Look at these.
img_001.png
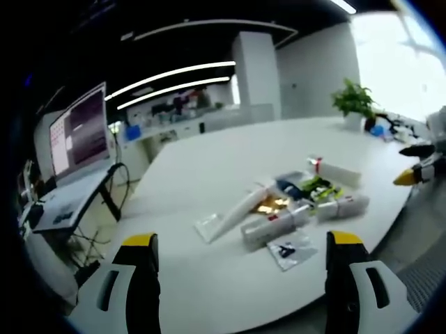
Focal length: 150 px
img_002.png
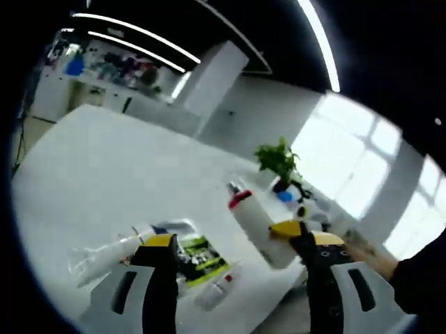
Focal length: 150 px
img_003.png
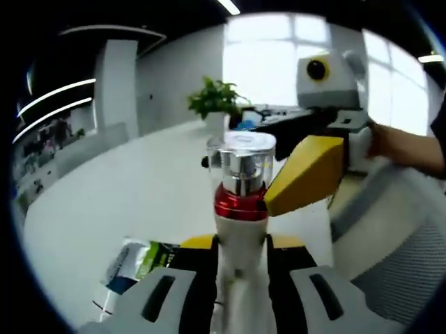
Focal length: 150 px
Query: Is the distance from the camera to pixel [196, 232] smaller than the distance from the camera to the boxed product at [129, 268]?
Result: no
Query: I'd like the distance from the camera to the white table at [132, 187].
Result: around 13.0 in
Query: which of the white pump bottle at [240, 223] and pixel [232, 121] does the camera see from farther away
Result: pixel [232, 121]
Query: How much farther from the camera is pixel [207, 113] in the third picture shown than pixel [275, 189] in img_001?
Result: 19.6 in
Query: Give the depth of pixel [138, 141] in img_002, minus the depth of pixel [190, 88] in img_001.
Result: -155.7 in
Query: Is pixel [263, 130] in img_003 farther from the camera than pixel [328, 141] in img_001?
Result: no
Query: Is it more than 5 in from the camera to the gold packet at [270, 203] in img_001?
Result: yes
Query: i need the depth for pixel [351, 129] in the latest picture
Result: around 2.6 in
